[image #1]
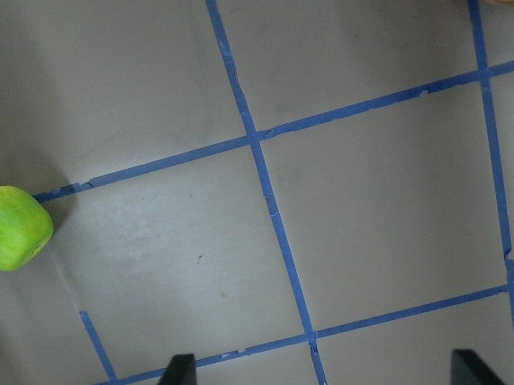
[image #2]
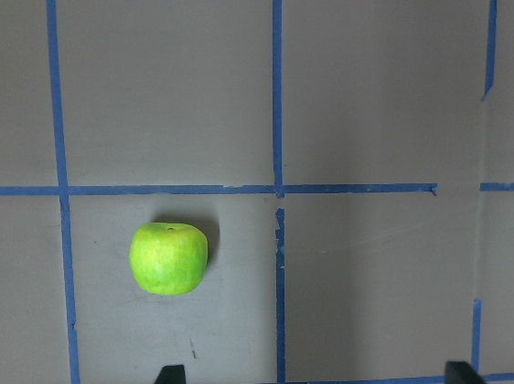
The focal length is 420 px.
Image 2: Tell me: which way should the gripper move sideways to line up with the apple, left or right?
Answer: left
